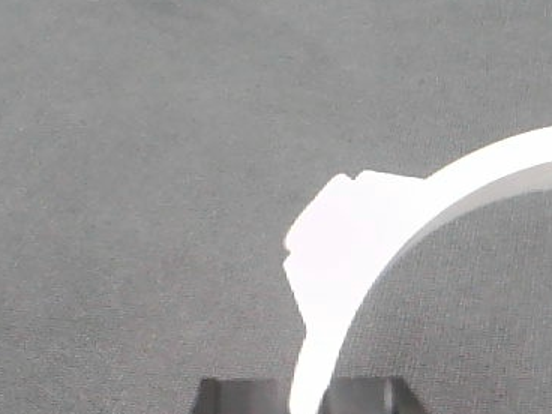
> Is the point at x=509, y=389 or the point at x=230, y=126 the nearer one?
the point at x=509, y=389
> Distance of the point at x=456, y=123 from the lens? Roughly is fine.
46 cm
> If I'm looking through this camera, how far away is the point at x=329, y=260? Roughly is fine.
12 cm
